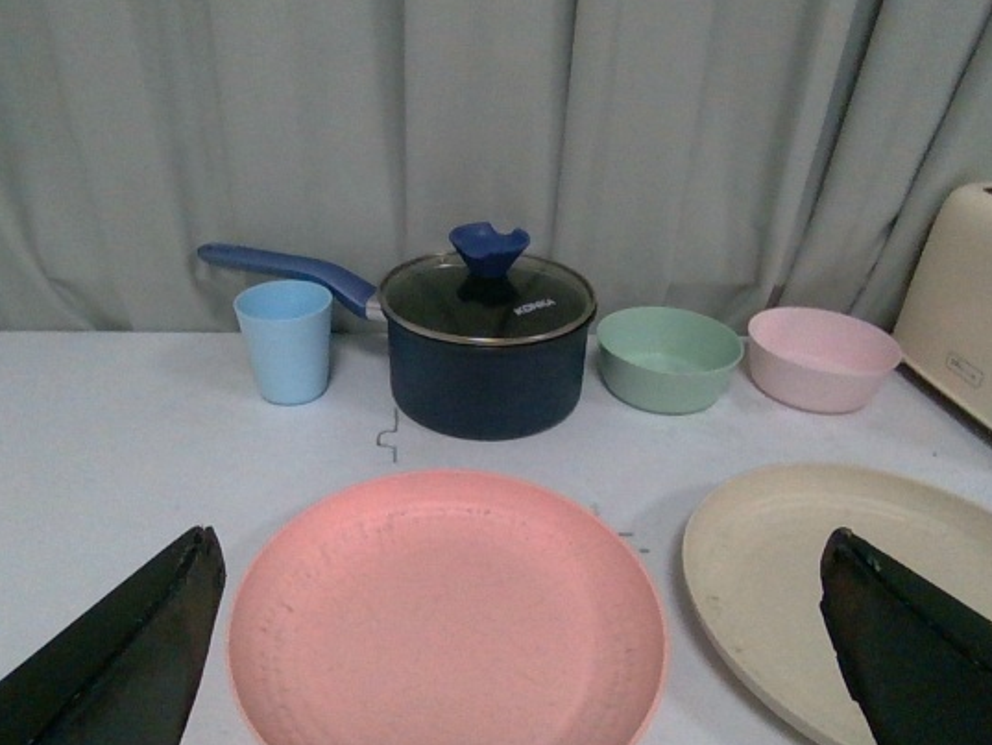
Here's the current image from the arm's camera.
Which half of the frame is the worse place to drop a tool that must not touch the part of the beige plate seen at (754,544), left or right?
Right
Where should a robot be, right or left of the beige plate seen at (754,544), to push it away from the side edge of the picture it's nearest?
Right
